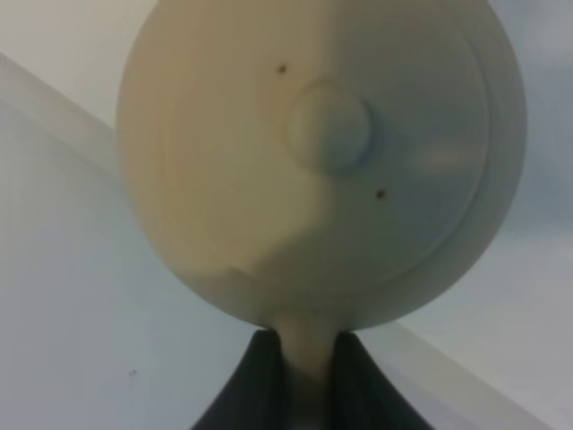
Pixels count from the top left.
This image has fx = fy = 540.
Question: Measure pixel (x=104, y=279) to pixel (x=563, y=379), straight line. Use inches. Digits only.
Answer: 10.5

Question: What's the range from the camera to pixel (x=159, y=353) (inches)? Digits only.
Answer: 13.4

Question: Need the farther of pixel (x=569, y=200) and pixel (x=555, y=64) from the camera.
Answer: pixel (x=569, y=200)

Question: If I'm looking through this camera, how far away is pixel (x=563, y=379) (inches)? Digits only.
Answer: 11.3

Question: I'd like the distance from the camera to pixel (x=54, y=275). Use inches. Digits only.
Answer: 13.5

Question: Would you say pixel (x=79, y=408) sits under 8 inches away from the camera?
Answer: No

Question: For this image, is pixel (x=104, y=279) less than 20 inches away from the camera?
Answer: Yes

